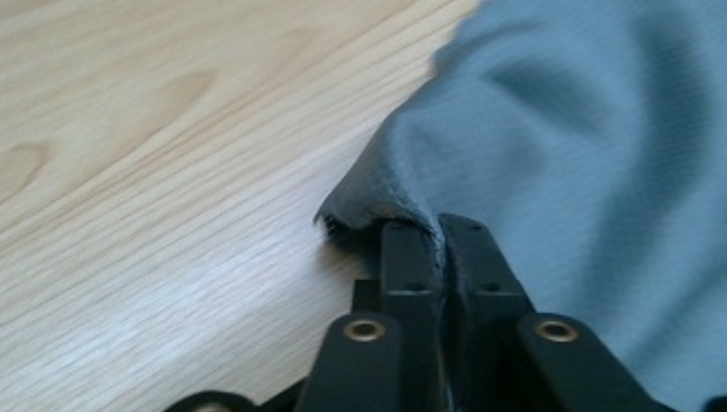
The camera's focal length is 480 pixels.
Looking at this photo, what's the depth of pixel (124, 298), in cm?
11.8 cm.
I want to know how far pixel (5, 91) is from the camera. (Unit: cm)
14.2 cm.
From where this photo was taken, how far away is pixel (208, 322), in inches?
4.6 in.
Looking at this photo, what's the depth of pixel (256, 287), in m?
0.122 m.
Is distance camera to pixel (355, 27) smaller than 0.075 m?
No.
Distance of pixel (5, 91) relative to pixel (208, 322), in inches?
3.6 in.
